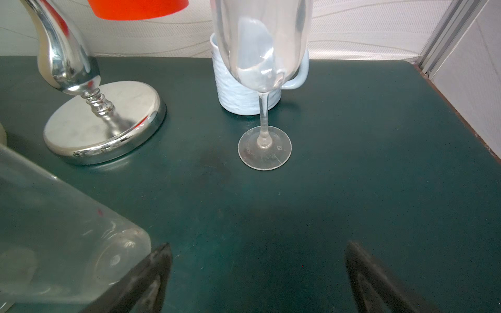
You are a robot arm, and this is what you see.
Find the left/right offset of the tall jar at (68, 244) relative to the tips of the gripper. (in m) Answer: left by 0.184
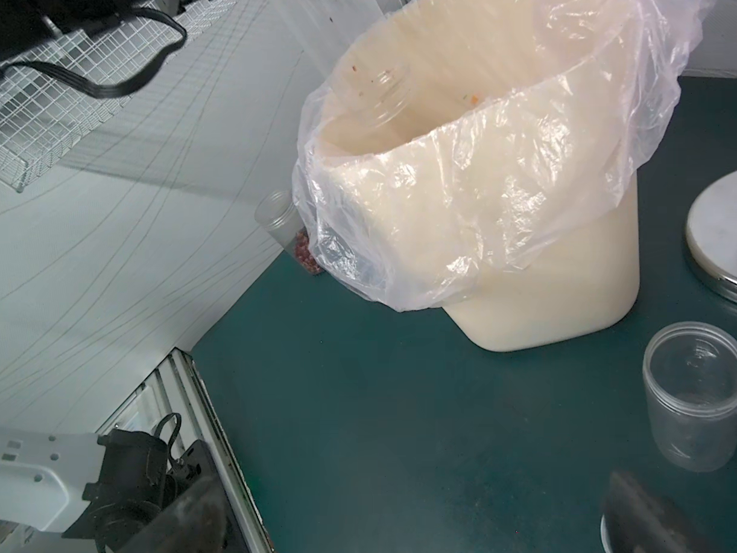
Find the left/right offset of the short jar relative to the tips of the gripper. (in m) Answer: right by 0.169
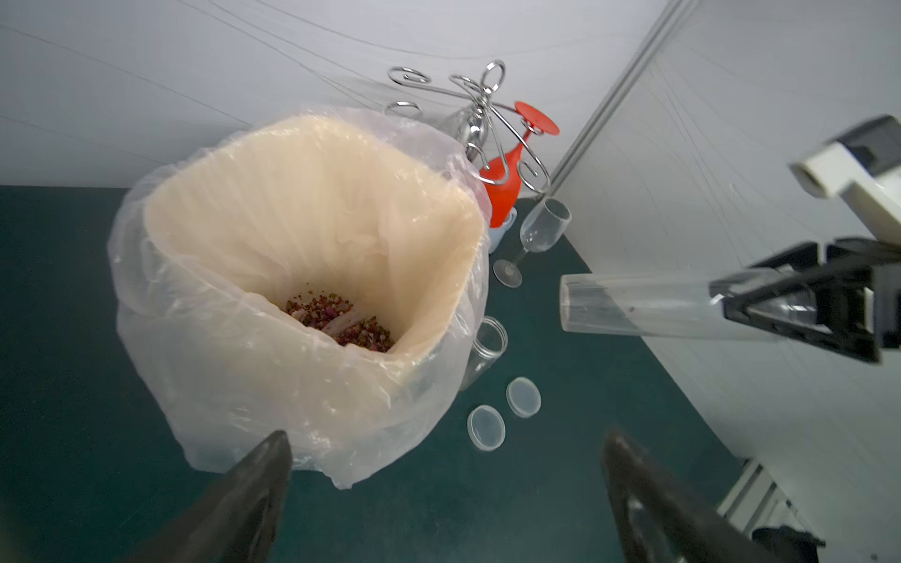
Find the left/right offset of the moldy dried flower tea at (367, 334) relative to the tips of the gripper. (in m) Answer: left by 0.110
